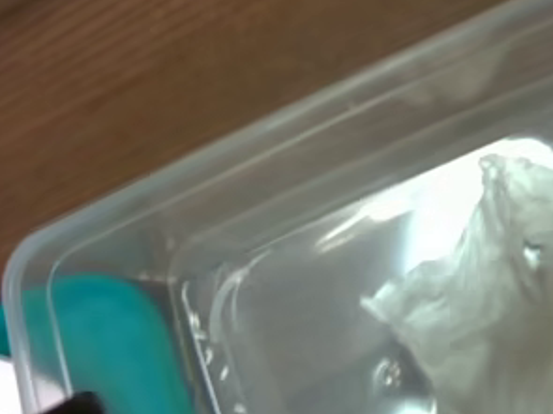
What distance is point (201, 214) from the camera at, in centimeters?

25.7

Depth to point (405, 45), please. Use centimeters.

30.0

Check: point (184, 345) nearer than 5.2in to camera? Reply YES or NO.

NO

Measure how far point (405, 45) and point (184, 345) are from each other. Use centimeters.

18.2

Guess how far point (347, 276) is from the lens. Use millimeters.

282

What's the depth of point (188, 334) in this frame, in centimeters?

30.1

